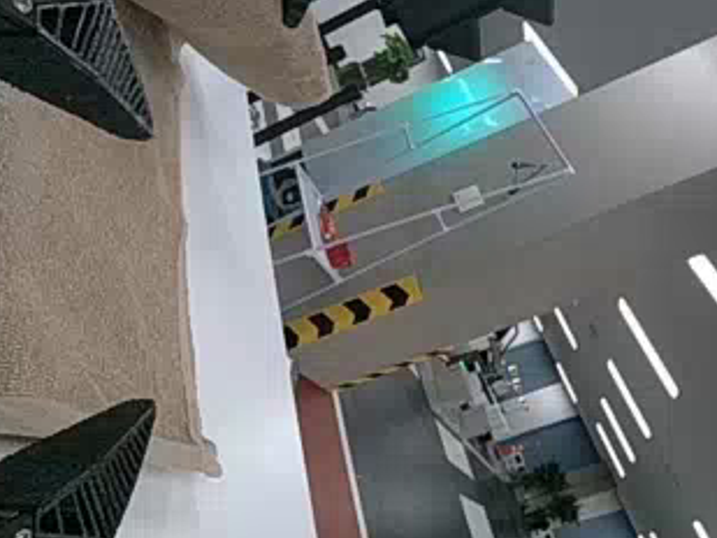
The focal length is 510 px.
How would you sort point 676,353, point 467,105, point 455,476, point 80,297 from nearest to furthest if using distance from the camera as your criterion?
point 80,297 → point 467,105 → point 676,353 → point 455,476

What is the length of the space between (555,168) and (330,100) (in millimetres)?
1095

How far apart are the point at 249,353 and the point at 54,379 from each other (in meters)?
0.234

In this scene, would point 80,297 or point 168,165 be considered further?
point 168,165

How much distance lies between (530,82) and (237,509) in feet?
9.322

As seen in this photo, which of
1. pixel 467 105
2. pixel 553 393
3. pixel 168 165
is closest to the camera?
pixel 168 165

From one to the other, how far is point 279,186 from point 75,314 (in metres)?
2.771

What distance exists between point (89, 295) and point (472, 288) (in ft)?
7.394

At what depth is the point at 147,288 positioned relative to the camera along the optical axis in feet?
1.032

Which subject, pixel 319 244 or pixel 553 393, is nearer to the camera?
pixel 319 244

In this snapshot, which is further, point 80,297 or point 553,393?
point 553,393

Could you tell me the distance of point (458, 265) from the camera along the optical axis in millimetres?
2279

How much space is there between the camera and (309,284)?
250.4cm

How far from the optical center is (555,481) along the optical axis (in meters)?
13.581

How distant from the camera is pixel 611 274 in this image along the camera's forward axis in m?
2.611

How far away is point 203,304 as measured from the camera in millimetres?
409

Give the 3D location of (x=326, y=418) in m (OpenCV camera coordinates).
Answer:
(-0.190, 0.867, 2.919)

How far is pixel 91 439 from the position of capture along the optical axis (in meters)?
0.149

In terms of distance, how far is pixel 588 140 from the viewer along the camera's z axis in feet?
7.559

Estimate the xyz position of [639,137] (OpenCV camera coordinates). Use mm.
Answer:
(1238, -579, 2215)

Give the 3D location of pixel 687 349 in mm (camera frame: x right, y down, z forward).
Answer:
(3148, 766, 4803)

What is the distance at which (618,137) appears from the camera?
2253mm

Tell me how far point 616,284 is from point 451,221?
1.051 metres
